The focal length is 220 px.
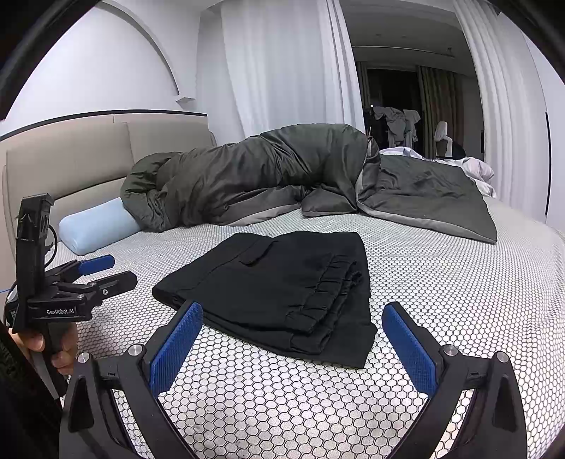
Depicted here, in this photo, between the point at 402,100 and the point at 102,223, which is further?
the point at 402,100

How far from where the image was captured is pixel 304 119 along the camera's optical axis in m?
1.79

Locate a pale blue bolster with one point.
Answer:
[95, 230]

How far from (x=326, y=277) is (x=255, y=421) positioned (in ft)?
0.70

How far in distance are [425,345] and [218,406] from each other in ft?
0.63

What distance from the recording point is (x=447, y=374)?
0.156ft

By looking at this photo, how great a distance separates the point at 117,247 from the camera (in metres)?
0.62

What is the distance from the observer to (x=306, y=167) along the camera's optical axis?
0.84 meters

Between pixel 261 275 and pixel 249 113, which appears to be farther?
pixel 249 113

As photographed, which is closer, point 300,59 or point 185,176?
point 185,176

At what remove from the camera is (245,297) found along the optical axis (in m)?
0.30

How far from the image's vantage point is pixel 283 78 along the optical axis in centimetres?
168.1

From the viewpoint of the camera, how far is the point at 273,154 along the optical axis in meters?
0.84

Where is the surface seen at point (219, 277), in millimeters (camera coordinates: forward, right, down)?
(349, -116, 61)

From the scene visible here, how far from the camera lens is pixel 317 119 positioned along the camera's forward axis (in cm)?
176.9

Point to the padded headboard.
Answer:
(71,159)

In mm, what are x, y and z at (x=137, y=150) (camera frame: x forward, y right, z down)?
(1169, -1070, -637)

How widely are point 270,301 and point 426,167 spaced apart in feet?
3.28

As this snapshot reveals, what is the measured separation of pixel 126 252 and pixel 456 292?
2.841 feet
